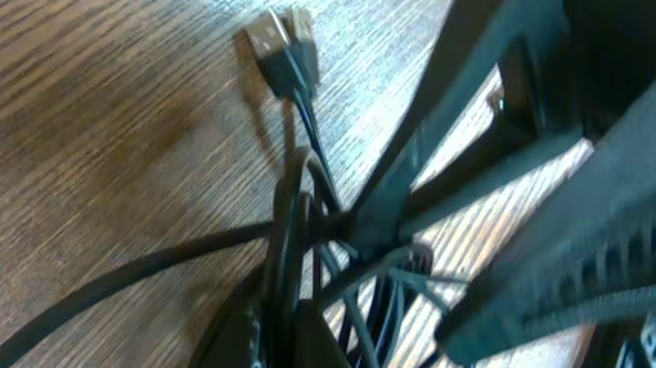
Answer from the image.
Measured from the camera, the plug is 0.173 m away.
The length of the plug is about 0.032 m.
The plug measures 0.023 m across.
